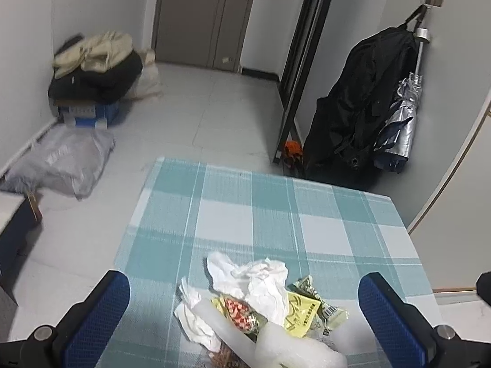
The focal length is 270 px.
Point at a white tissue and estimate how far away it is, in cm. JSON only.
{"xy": [255, 283], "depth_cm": 25.1}
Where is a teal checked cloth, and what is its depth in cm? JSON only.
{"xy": [336, 235], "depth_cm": 37.2}
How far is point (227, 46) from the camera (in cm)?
213.7
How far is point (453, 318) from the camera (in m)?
0.757
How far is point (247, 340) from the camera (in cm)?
21.8
